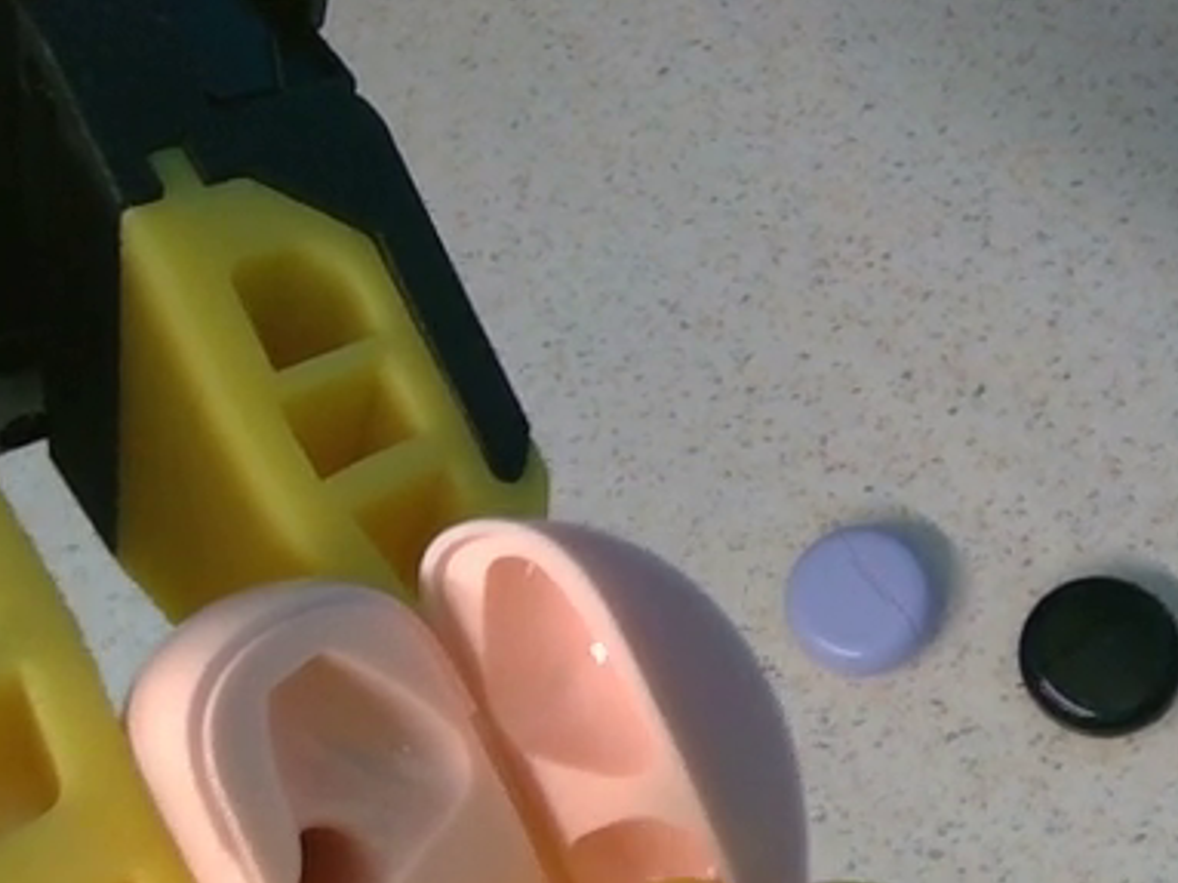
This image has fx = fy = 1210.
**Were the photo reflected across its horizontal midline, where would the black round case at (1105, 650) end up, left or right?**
right

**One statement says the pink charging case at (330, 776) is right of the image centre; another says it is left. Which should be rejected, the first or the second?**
the first

